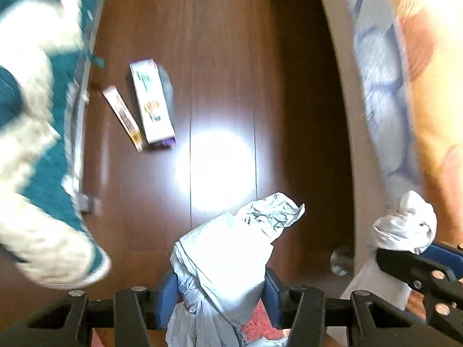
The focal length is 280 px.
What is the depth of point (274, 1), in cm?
61.6
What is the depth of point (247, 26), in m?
0.598
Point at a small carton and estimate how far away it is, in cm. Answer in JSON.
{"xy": [158, 127], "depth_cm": 50.4}
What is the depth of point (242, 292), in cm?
12.4
